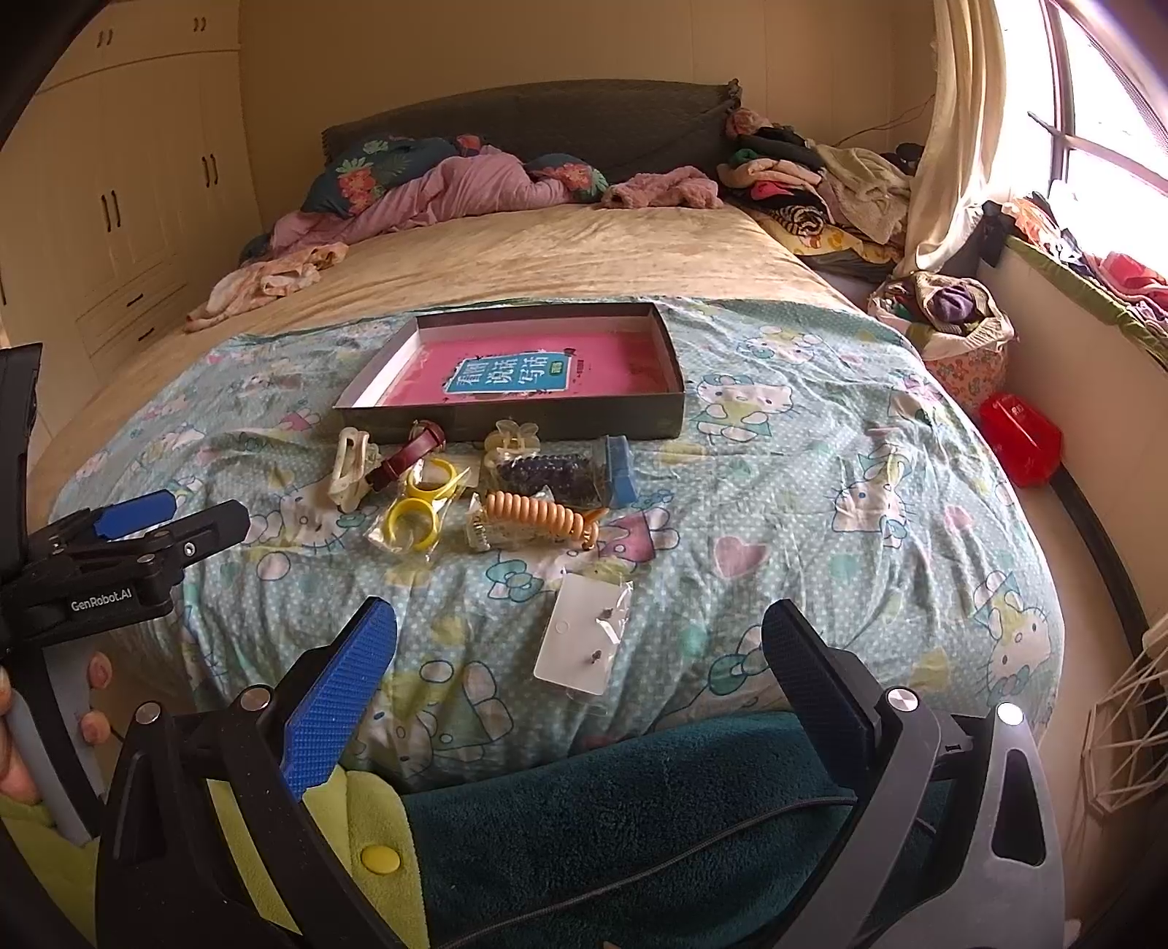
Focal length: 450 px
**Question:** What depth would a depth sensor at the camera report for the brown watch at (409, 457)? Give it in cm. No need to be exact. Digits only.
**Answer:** 31

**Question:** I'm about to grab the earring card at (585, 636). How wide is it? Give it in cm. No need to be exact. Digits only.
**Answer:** 4

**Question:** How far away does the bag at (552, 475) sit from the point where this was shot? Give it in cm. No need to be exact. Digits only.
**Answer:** 31

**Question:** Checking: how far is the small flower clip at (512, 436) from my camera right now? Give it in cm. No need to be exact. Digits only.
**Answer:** 34

